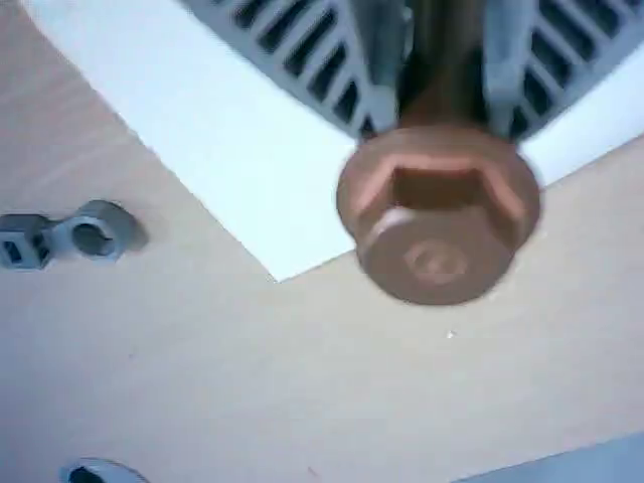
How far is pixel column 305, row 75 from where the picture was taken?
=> 76mm
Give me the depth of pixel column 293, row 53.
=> 75mm
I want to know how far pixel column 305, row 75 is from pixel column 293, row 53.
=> 4mm
